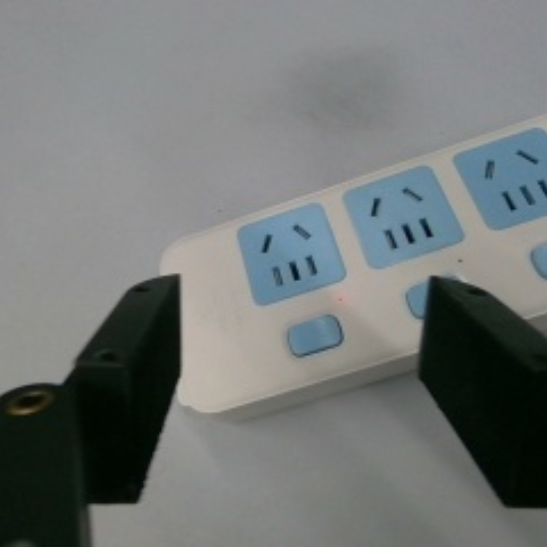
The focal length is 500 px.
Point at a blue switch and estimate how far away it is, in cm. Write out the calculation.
Location: (315, 336)
Opposite edges: (290, 343), (340, 327)
Apparent span = √((340 - 290)² + (343 - 327)²) = 52 px
True span ≈ 1.8 cm
Distance from the camera = focal length · true span / apparent span = 500 · 1.8 / 52 = 17.3 cm
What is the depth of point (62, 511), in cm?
4.9
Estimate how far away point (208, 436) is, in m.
0.192
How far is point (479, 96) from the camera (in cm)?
22.1
